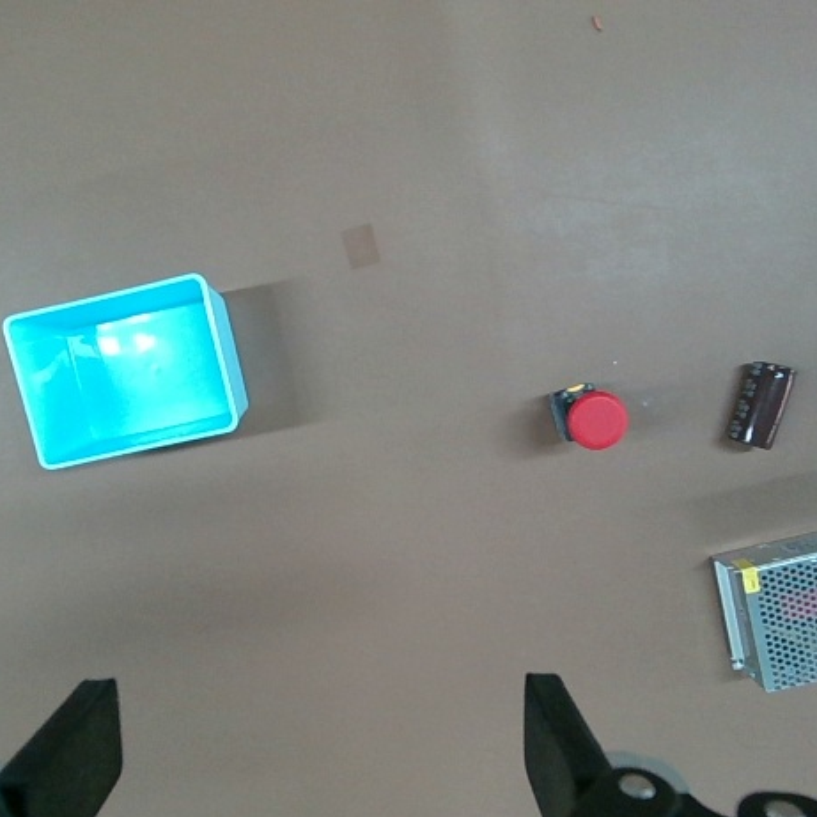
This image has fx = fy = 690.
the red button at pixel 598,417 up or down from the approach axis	Up.
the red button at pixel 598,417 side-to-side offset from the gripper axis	15.9 centimeters right.
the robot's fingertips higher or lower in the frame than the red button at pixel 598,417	Lower.
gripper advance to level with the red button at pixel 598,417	28.9 centimeters.
